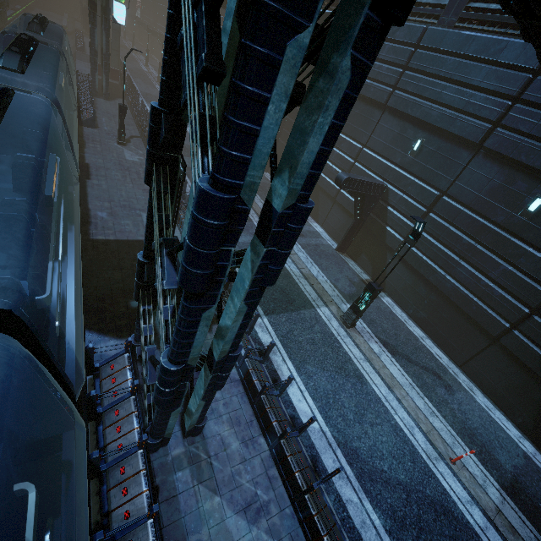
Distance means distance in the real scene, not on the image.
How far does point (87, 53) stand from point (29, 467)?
51.8 metres

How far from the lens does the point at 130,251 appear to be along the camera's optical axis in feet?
36.7

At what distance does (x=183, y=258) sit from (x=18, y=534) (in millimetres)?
4832

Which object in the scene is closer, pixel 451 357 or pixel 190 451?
pixel 190 451

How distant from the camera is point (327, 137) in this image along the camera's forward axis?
2668 millimetres

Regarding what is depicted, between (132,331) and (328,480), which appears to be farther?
(132,331)

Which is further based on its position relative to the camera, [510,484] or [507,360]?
[507,360]

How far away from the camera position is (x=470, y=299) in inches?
488

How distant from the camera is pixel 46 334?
612 centimetres

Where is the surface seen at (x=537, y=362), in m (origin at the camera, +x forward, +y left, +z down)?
(10.61, -10.46, 3.60)

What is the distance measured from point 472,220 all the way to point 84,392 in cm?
1582

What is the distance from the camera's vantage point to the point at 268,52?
196cm

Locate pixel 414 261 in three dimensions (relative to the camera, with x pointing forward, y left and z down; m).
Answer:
(14.43, -7.69, -0.47)

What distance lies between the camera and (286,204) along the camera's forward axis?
302cm

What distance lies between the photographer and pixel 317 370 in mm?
9914

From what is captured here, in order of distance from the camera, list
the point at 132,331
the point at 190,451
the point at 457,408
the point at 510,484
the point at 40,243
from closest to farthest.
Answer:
the point at 190,451, the point at 40,243, the point at 132,331, the point at 510,484, the point at 457,408

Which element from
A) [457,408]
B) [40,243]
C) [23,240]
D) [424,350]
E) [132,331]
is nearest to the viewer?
[23,240]

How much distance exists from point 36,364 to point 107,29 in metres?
29.9

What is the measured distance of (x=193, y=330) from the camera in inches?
151

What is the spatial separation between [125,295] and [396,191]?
14366 millimetres

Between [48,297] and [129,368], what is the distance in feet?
10.3

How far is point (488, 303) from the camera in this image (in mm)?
11844

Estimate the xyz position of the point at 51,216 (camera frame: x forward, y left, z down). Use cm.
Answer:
(848, 687, -168)
